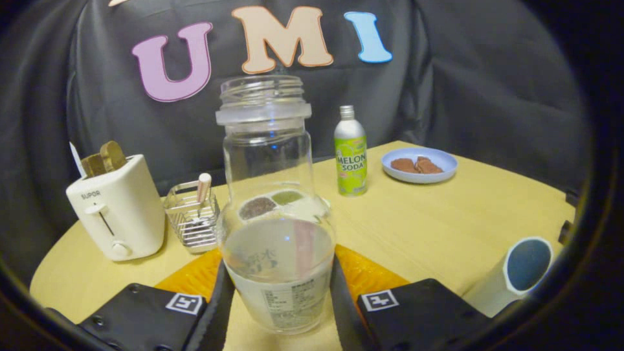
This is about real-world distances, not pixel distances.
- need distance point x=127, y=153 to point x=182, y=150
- approx 21 centimetres
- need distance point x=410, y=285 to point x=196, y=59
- approx 74 centimetres
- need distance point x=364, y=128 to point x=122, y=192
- approx 78 centimetres
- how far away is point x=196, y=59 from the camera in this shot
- Looks like 49 centimetres.
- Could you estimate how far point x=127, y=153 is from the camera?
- Its depth is about 51 centimetres.
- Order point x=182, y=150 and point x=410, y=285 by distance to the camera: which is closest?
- Point x=410, y=285, I think.
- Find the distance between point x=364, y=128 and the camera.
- Depth: 78 centimetres.
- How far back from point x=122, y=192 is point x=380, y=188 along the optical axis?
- 24 centimetres behind.
